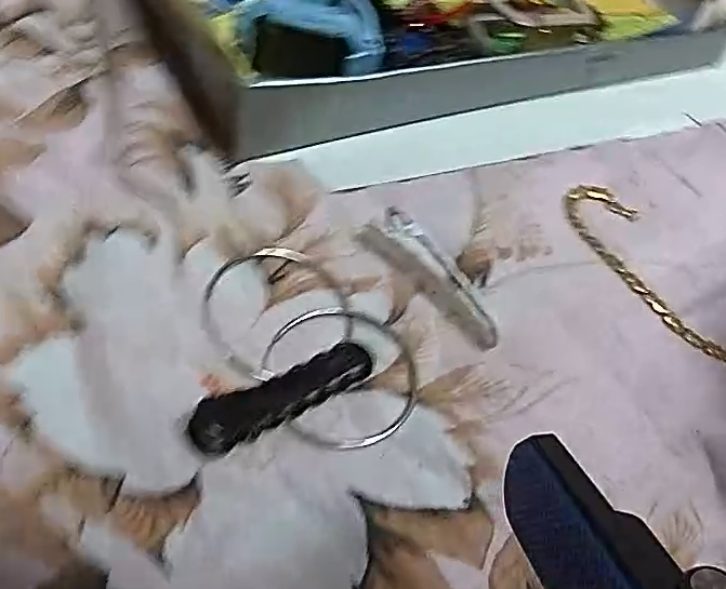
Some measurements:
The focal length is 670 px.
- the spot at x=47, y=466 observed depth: 5.6 inches.
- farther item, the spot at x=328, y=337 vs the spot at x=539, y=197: The spot at x=539, y=197.
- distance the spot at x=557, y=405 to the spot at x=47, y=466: 5.6 inches.
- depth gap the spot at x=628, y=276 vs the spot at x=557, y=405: 1.7 inches.
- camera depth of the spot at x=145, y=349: 6.8 inches.
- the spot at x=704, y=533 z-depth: 6.9 inches.
